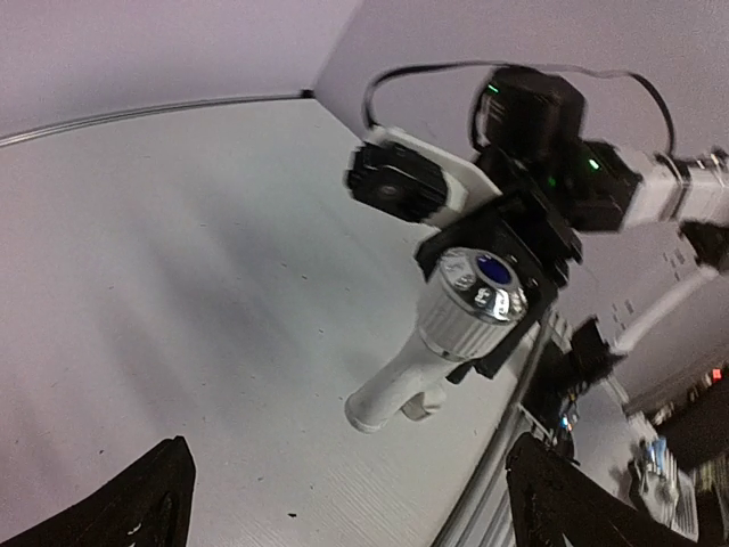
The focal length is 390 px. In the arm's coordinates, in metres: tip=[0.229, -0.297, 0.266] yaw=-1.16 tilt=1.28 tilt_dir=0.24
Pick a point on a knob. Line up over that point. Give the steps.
Knob: pixel (476, 300)
Going straight down, the gripper lands at: (198, 525)
Gap right in the picture: about 0.036 m
Gap up in the picture: about 0.054 m
Picture right, in the arm's axes = (cos(yaw), sin(yaw)) = (cos(-1.16), sin(-1.16)) = (0.399, -0.917)
Picture up, in the arm's axes = (-sin(yaw), cos(yaw)) = (0.917, 0.399)
Move = gap right * picture right + gap up * picture up = 0.036 * (0.399, -0.917) + 0.054 * (0.917, 0.399) = (0.064, -0.011) m
Target = tip + move = (0.229, -0.297) + (0.064, -0.011) = (0.293, -0.308) m
Length of the move = sqrt(0.064^2 + (-0.011)^2) = 0.065 m
Lined up before moving (within 0.02 m)? 0.065 >= 0.02, so no
